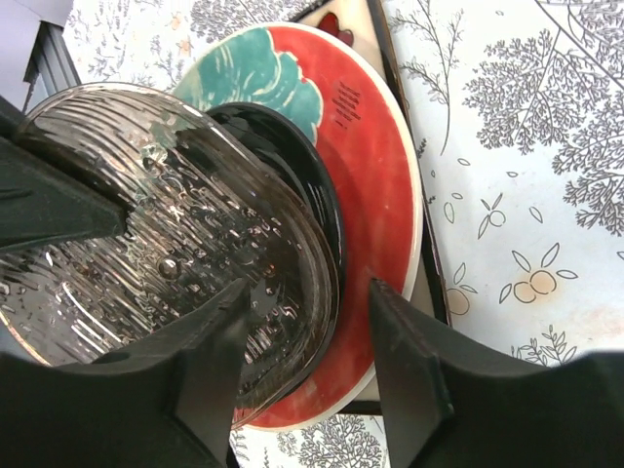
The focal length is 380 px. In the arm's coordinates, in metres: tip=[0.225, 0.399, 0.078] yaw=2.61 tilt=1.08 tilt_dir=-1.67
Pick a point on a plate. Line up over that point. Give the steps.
Plate: pixel (293, 68)
Going straight down, the gripper lands at: (309, 287)
Offset right in the picture ≈ -0.032 m
Offset up in the picture ≈ 0.109 m
Picture right, in the arm's axes = (cos(yaw), sin(yaw)) = (cos(2.61), sin(2.61)) = (-0.862, 0.507)
Picture up, in the arm's axes = (-sin(yaw), cos(yaw)) = (-0.507, -0.862)
Move = offset right · picture right + offset up · picture up = -0.032 · (-0.862, 0.507) + 0.109 · (-0.507, -0.862) = (-0.028, -0.110) m
Target = tip + move = (0.225, 0.399) + (-0.028, -0.110) = (0.197, 0.289) m
Length of the move = √((-0.028)² + (-0.110)²) = 0.114 m
Lined up before moving (within 0.02 m)? 0.114 ≥ 0.02, so no
